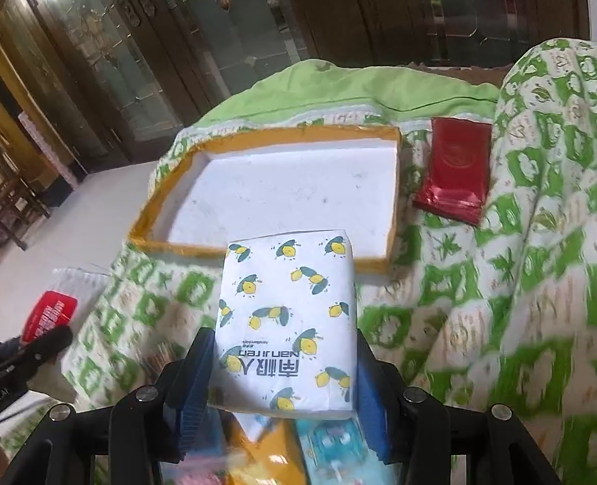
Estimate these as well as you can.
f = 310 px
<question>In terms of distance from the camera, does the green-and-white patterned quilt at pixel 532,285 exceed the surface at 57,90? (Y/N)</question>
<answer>N.</answer>
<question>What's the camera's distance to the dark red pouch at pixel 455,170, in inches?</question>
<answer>Roughly 10.8 inches.</answer>
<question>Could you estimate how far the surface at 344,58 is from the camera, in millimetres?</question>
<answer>Roughly 929 millimetres.</answer>
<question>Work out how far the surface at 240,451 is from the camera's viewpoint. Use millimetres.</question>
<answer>Roughly 166 millimetres.</answer>
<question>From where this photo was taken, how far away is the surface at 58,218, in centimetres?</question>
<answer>Roughly 189.6 centimetres.</answer>
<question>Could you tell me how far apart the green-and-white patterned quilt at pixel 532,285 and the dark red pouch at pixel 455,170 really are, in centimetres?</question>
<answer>Roughly 16.0 centimetres.</answer>
